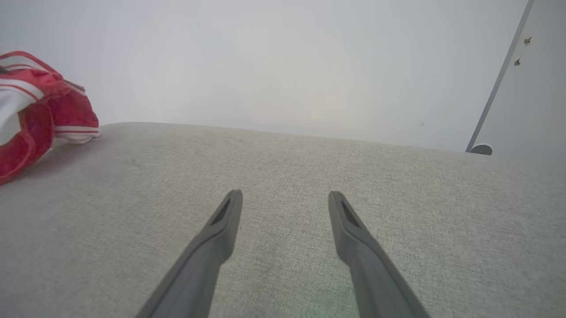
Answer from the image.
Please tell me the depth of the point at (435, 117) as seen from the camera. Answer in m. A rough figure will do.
0.45 m

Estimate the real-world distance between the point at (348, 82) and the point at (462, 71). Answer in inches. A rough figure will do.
8 in

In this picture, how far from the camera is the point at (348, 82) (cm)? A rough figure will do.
47 cm

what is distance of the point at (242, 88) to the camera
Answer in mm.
552 mm

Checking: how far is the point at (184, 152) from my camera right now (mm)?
326 mm

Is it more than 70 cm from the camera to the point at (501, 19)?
no

